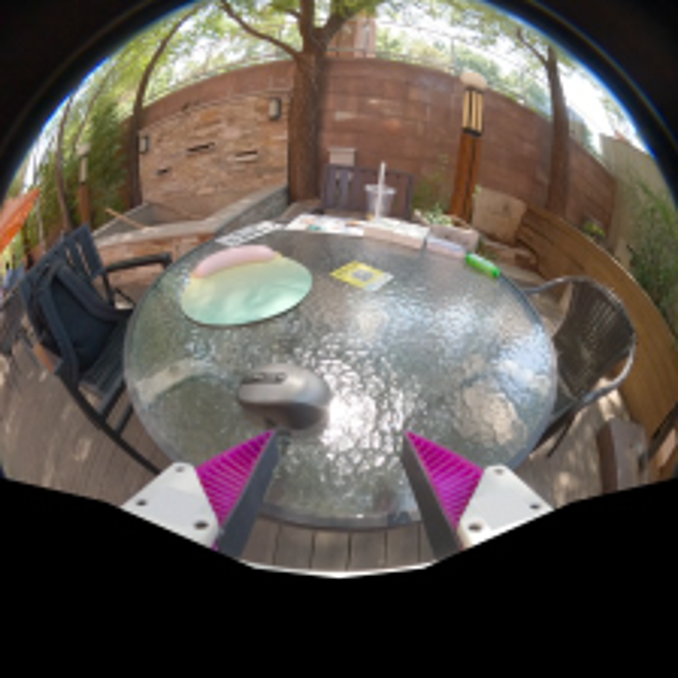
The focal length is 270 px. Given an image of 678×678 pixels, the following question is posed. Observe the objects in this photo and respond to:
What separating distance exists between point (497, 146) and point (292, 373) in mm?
4036

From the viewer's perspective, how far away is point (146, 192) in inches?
114.66

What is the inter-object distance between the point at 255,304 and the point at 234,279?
0.304 feet

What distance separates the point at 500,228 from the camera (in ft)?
9.776

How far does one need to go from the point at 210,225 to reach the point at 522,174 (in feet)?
13.028

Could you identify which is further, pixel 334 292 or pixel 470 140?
pixel 470 140

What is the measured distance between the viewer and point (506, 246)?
282.7 centimetres

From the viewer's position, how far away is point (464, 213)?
6.674 ft

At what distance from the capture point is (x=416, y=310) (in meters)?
0.396

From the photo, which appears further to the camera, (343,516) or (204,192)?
(204,192)

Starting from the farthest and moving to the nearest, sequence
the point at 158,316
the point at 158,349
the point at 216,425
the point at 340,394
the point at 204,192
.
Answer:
the point at 204,192 > the point at 158,316 > the point at 158,349 > the point at 340,394 > the point at 216,425

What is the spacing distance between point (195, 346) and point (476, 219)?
374.1cm

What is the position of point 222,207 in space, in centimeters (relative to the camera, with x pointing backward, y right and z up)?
(-314.9, -165.1, 184.7)

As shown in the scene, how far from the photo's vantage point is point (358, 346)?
326 millimetres

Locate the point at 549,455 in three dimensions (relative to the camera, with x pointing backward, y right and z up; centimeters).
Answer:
(-88.3, 104.3, -58.4)

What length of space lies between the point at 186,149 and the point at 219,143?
1.959 ft

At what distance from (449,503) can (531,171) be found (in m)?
4.388

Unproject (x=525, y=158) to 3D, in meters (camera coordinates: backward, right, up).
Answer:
(-2.320, 2.660, 2.565)

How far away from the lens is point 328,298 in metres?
0.404

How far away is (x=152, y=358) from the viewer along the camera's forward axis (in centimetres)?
28.2

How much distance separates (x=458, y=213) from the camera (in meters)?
2.048

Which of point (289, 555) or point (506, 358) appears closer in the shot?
point (506, 358)

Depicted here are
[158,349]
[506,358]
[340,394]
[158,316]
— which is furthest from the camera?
[158,316]
